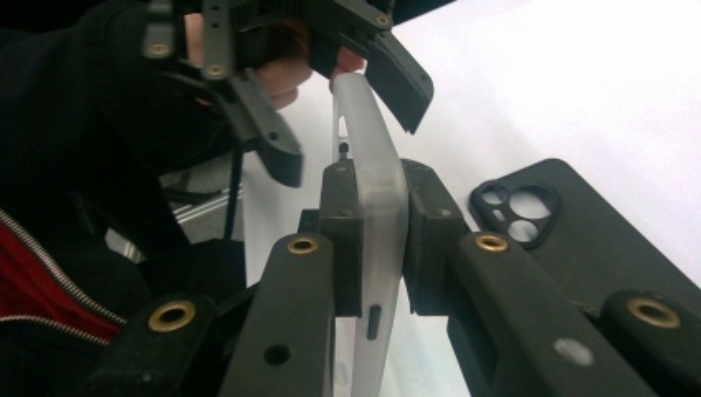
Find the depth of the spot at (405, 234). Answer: About 3.4 inches
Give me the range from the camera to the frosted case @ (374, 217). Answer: About 3.3 inches
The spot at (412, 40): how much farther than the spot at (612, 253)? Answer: About 9.6 inches
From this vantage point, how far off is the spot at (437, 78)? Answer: About 15.4 inches
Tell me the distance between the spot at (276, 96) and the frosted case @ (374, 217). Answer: About 6.1 inches
